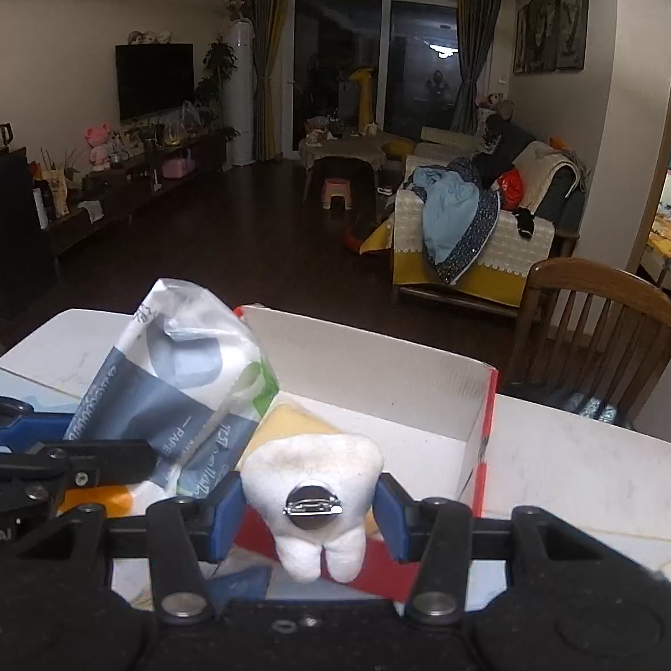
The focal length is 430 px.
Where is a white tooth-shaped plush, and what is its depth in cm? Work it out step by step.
Pixel: (347, 462)
Endpoints: (310, 581), (312, 434)
Span in pixels = √((312 - 310)² + (581 - 434)²) = 147 px
True span ≈ 5.1 cm
Distance = focal length × true span / span in pixels = 430 × 5.1 / 147 = 14.9 cm
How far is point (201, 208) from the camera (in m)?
3.133
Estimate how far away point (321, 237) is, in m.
2.666
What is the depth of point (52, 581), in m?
0.054
